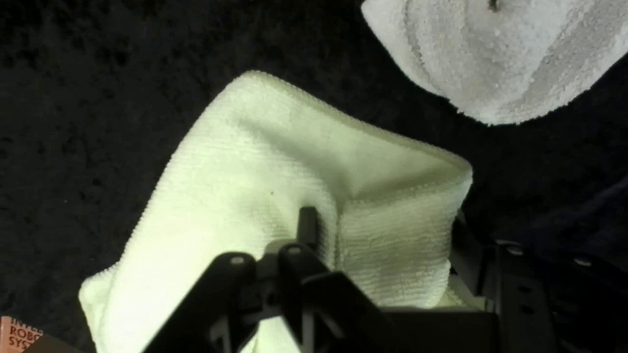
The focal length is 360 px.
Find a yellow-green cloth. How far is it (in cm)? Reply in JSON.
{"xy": [231, 195], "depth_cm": 16.9}
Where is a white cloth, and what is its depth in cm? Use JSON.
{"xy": [500, 62], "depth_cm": 13.1}
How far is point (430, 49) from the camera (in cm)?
15.3
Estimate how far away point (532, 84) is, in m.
0.148
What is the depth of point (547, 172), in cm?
17.5
